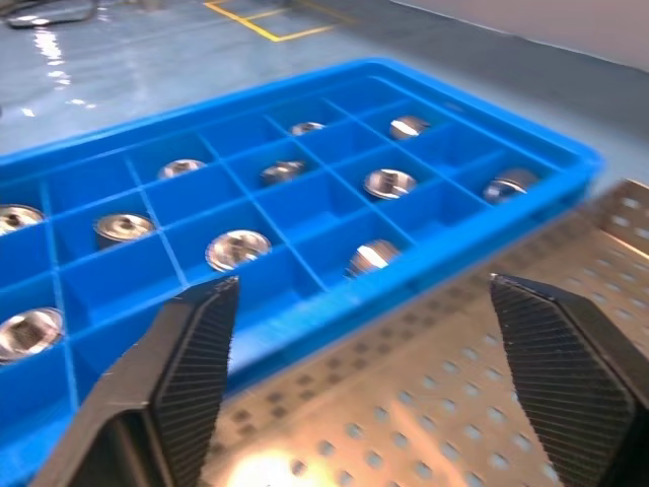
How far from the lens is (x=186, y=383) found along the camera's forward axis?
0.068m

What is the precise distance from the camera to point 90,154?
0.302m

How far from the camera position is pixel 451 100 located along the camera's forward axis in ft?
1.086

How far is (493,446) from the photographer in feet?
0.592

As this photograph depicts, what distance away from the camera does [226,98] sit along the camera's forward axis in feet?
1.128

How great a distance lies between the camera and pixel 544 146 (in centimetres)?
27.6

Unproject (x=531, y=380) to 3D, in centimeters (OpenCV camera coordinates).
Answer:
(4.6, 3.0, 8.4)

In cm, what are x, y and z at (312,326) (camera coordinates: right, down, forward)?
(-0.2, 3.7, 17.8)

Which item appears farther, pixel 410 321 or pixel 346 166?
pixel 346 166

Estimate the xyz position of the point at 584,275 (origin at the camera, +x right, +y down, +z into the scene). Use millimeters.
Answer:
(166, 21, 246)

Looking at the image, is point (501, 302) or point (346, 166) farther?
point (346, 166)

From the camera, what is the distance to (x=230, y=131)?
352mm

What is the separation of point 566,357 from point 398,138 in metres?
0.298

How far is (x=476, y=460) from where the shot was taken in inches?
6.97

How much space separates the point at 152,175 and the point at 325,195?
0.146 meters

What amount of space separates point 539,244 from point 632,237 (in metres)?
0.074

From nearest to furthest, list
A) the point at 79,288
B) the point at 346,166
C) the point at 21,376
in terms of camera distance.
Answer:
the point at 21,376 < the point at 79,288 < the point at 346,166

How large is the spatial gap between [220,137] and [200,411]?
1.008 feet

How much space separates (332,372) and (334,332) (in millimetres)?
24

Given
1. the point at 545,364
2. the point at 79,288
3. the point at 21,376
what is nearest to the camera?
the point at 545,364

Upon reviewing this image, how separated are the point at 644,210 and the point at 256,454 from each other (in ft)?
0.887

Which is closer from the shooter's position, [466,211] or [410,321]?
[410,321]

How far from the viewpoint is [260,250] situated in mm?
260
